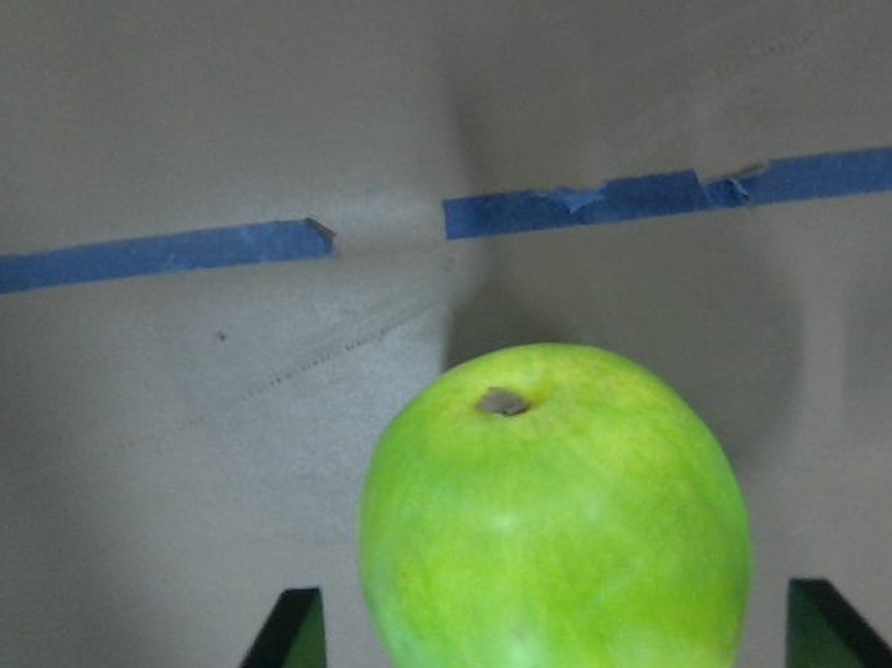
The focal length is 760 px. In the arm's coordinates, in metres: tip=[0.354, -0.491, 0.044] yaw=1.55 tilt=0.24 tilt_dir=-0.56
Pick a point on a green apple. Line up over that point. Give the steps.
Green apple: at (554, 534)
Going straight down, the gripper lands at: (550, 599)
Error right in the image ≈ 0.001 m
Error up in the image ≈ 0.026 m
Image right, in the arm's axes = (cos(yaw), sin(yaw)) = (cos(1.55), sin(1.55)) = (0.021, 1.000)
Image up, in the arm's axes = (-sin(yaw), cos(yaw)) = (-1.000, 0.021)
Move = error right × image right + error up × image up = 0.001 × (0.021, 1.000) + 0.026 × (-1.000, 0.021) = (-0.026, 0.002) m
Goal = tip + move = (0.354, -0.491) + (-0.026, 0.002) = (0.328, -0.489) m
Distance to move = √((-0.026)² + 0.002²) = 0.026 m
Lined up before moving (within 0.02 m)? 0.026 ≥ 0.02, so no
